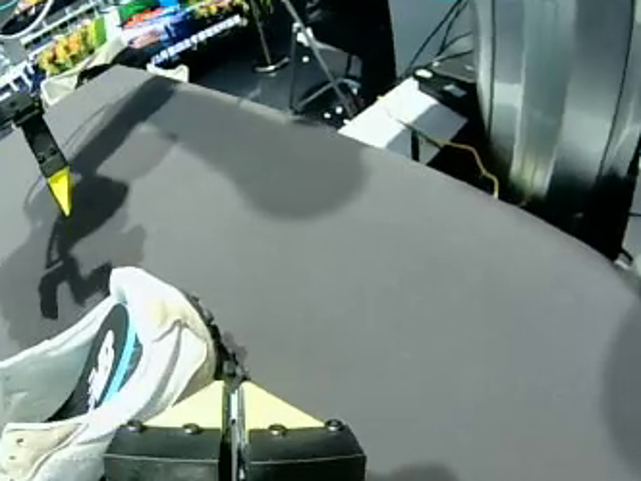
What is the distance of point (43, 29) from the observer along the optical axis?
5.373ft

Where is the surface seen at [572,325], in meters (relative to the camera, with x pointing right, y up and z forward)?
(0.197, -0.064, 0.267)

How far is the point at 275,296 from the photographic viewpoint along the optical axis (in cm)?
32.9

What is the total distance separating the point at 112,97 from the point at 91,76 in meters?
1.005

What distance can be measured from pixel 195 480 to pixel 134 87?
79.6cm

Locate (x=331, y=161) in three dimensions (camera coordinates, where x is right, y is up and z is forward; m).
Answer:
(0.012, 0.085, 0.436)

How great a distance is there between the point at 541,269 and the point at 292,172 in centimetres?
26.7

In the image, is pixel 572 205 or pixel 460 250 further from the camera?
pixel 572 205

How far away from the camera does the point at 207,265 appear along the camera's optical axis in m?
0.361

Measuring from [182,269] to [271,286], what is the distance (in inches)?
3.57

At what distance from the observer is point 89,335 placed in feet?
0.743

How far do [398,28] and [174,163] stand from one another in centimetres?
91.4

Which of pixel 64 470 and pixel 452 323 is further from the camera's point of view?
pixel 452 323

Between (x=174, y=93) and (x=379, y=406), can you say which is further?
(x=174, y=93)

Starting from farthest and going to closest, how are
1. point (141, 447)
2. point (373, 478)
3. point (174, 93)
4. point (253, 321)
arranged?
point (174, 93), point (253, 321), point (373, 478), point (141, 447)

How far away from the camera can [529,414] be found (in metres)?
0.232

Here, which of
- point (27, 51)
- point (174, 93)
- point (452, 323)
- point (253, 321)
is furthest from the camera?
point (27, 51)

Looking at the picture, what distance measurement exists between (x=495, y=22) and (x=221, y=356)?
2.060 feet

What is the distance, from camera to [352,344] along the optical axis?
29.0 cm

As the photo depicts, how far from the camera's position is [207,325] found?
243 mm

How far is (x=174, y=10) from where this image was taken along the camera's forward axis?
2061 millimetres

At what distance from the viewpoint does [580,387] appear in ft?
0.771

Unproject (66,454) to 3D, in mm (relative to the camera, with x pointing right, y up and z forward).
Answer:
(-128, -115, 163)
